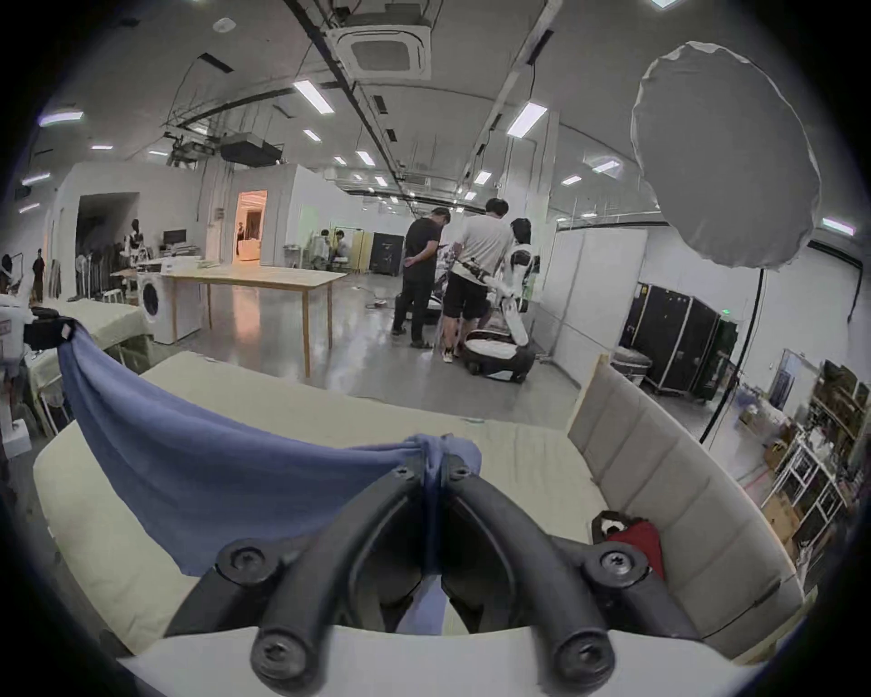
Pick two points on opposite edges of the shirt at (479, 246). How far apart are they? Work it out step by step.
Actual size ≈ 41.8 cm
Edges: (461, 238), (503, 258)
Apparent size = √((503 - 461)² + (258 - 238)²) = 47 px
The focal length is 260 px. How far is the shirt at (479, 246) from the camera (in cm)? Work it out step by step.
Depth = focal length · actual size / apparent size = 260 · 41.8 / 47 = 231.2 cm
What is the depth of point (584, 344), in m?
2.550
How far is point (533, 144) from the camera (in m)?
4.307
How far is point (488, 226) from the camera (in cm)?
211.3
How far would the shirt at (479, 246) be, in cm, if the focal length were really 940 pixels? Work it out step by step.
Depth = focal length · actual size / apparent size = 940 · 41.8 / 47 = 836.0 cm
